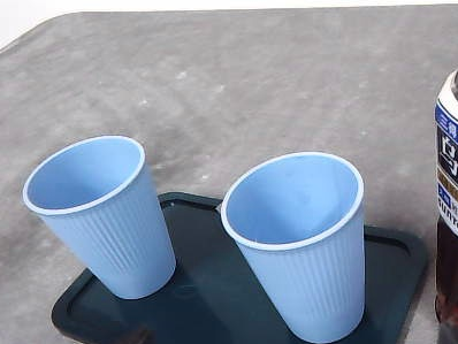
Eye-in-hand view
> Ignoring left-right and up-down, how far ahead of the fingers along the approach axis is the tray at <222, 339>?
~20.5 cm
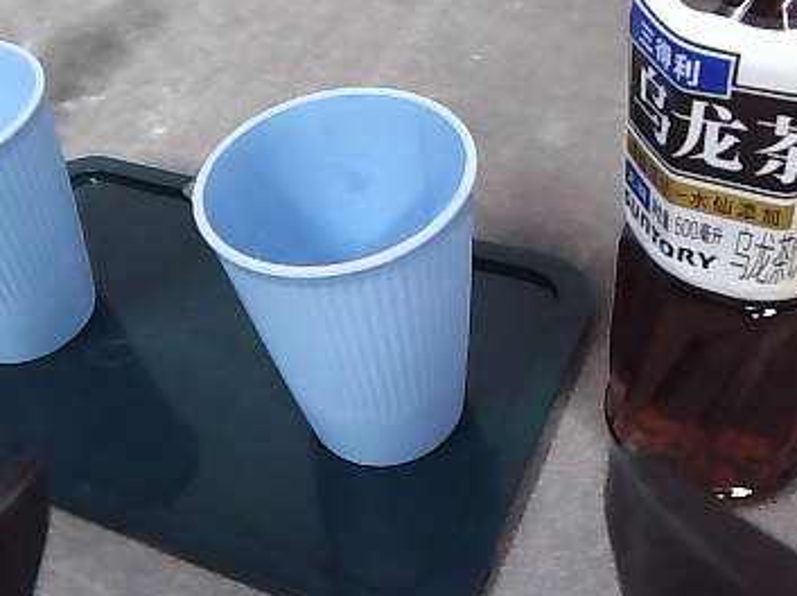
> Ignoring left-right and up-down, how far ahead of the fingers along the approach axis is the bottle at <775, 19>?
~10.3 cm
